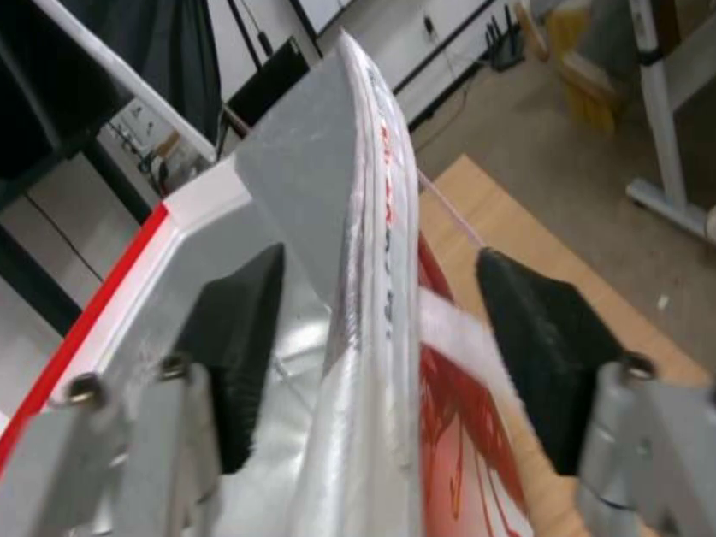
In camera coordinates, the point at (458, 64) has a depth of 2.81 metres.
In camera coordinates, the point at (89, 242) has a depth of 1.01 metres.
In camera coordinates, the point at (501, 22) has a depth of 2.75 metres.
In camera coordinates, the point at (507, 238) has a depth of 0.51 metres.
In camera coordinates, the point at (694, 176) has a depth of 1.33 metres.
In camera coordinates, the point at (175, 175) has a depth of 1.73 metres.
